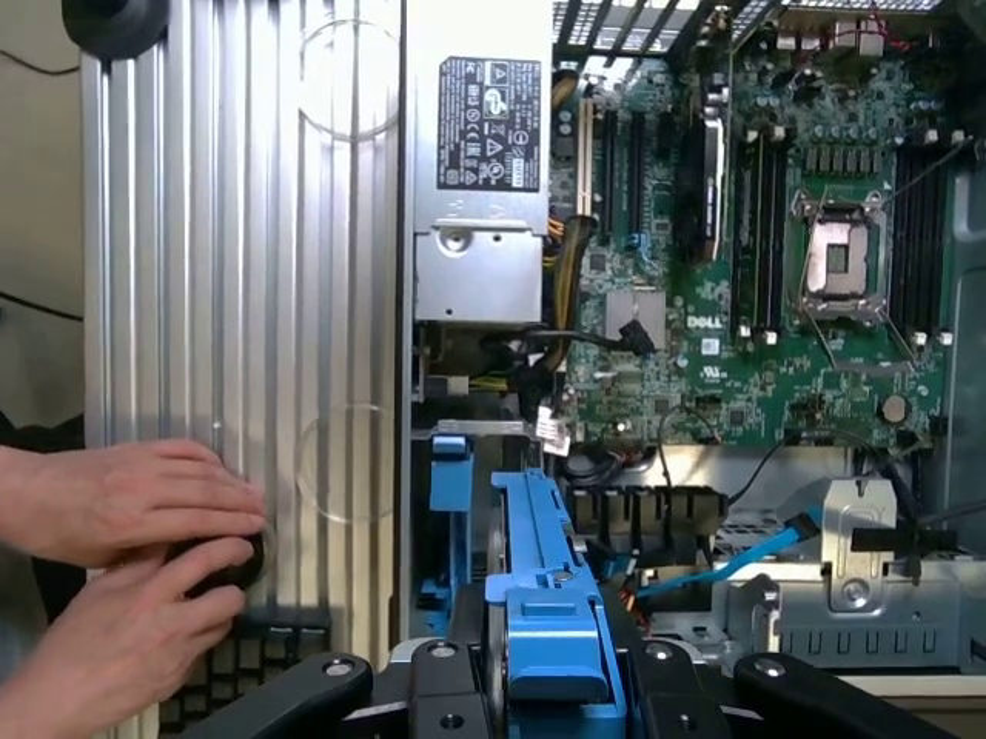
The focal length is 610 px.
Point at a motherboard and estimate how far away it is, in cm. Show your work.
Position in the image: (798, 314)
Edges: (755, 445), (760, 36)
Span in the image = sqrt((760 - 755)^2 + (445 - 36)^2) = 409 px
Actual span ≈ 30.4 cm
Distance = focal length * actual span / span in the image = 610 * 30.4 / 409 = 45.3 cm
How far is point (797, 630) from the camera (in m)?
0.386
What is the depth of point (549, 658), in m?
0.095
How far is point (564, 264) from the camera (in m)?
0.366
